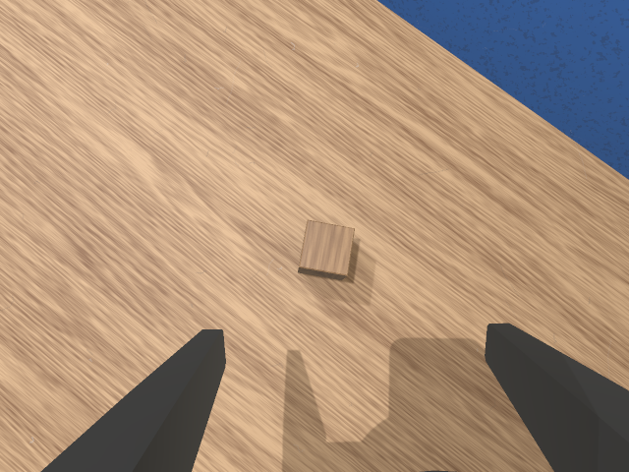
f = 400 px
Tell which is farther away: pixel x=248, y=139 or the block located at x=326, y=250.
pixel x=248, y=139
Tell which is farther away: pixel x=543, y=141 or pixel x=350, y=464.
pixel x=543, y=141
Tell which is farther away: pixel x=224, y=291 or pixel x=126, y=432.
pixel x=224, y=291
